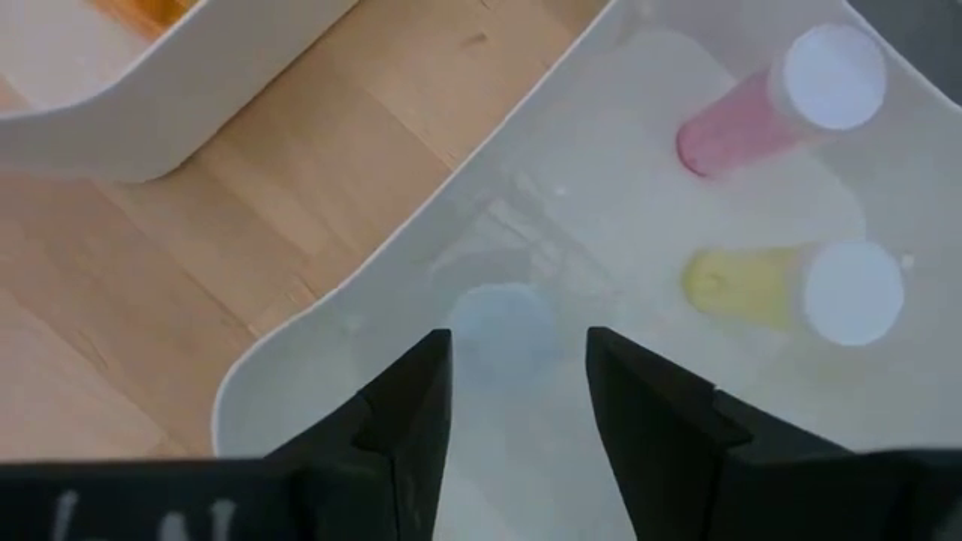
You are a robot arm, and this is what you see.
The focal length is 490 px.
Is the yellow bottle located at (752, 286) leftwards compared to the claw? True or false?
false
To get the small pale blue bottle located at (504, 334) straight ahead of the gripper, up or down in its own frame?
down
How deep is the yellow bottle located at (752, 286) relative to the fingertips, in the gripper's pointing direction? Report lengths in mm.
34 mm
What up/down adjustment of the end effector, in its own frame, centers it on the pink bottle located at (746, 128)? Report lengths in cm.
up by 4.6 cm
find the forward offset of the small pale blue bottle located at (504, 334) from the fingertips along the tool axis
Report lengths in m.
0.062 m
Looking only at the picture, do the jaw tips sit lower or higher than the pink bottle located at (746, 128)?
lower
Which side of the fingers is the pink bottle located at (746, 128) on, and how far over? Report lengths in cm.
right by 6.3 cm
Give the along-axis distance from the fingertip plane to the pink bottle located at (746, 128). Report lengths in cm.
4.5 cm
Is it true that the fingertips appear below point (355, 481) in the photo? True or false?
false
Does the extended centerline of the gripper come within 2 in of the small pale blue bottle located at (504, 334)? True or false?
true
